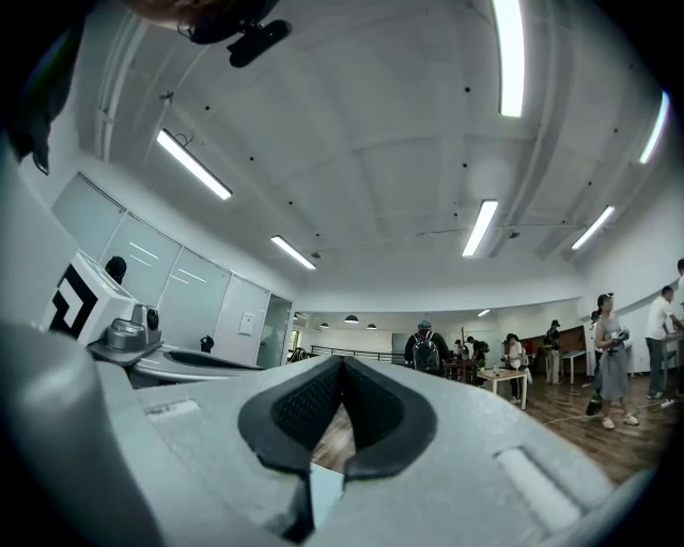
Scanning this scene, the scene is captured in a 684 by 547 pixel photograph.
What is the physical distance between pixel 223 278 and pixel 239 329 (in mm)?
1093

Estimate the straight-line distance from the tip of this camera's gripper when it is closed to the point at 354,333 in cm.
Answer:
684.4

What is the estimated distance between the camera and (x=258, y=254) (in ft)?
11.420

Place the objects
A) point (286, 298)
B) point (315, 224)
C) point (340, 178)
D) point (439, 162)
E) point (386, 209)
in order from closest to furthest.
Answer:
1. point (439, 162)
2. point (340, 178)
3. point (386, 209)
4. point (315, 224)
5. point (286, 298)

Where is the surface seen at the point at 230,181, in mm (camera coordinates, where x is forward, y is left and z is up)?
(2283, 2038, 1684)

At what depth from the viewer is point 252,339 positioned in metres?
3.145

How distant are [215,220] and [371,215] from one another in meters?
3.045

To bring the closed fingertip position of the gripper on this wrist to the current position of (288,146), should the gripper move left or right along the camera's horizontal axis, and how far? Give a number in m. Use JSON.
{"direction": "left", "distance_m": 0.791}

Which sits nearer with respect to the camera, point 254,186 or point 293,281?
point 254,186

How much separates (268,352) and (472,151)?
563.9 cm

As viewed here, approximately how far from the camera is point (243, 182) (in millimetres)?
2337

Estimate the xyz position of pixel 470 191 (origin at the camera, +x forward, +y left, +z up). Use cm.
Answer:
(204.9, -204.5, 135.7)

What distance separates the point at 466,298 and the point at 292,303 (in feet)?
14.509

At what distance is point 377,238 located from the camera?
359.0 cm

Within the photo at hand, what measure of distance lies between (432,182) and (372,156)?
1007mm

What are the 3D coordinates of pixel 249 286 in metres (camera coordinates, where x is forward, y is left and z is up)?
(3.202, 2.061, -0.251)

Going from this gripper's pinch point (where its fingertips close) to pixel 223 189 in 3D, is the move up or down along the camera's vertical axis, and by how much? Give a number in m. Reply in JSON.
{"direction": "up", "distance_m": 1.111}

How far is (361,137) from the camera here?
1.693 m

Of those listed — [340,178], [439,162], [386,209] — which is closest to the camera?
[439,162]

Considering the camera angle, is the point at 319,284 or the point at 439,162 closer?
the point at 439,162

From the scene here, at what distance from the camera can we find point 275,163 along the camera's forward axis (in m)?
2.095

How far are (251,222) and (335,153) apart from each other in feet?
7.920

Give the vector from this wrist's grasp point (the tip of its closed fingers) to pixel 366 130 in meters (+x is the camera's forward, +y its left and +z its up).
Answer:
(1.505, -0.275, 1.862)

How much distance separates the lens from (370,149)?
182.7cm

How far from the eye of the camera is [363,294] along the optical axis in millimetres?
3993

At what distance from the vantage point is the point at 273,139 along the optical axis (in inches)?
68.37

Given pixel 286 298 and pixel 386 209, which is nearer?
pixel 386 209
